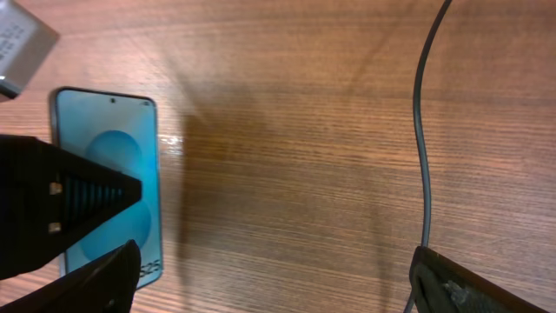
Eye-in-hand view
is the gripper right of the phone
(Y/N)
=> Y
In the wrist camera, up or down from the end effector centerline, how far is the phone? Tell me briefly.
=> Roughly 1.4 cm up.
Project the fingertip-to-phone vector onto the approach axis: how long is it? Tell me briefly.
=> 10.6 cm in the pointing direction.
